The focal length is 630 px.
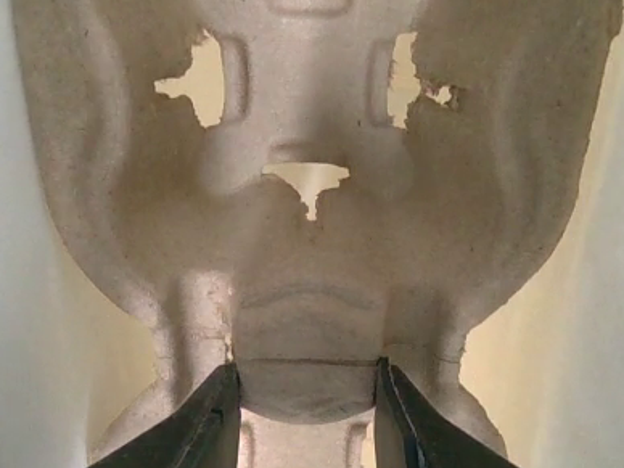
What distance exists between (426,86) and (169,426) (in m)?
0.10

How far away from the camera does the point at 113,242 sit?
14.2 cm

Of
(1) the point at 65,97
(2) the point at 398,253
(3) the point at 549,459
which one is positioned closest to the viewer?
(1) the point at 65,97

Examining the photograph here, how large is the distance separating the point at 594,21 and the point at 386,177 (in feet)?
0.18

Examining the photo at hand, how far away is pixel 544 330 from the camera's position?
22.3cm

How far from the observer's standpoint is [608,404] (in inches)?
9.45

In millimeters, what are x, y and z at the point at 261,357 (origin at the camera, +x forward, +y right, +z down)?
(149, -12, 30)

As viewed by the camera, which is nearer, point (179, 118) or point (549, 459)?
point (179, 118)

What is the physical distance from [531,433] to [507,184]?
0.441 ft

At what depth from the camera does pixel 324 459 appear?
0.541 ft

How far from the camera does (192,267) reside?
14.8 centimetres

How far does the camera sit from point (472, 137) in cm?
14.3

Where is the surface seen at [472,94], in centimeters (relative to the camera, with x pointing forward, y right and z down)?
(14.1, 3.5, -3.0)

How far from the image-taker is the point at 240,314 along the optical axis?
0.15 metres

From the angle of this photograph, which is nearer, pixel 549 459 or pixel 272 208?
pixel 272 208

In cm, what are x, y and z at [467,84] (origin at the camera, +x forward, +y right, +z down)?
(14.2, 3.4, -3.2)

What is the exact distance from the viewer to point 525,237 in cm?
13.9

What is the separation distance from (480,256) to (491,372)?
9.4 centimetres

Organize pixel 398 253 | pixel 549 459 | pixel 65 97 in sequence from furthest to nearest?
1. pixel 549 459
2. pixel 398 253
3. pixel 65 97

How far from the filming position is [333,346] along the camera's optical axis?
0.15 m

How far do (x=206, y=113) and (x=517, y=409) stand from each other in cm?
15.8

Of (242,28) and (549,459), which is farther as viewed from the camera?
(549,459)

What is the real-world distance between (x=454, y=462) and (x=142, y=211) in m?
0.09
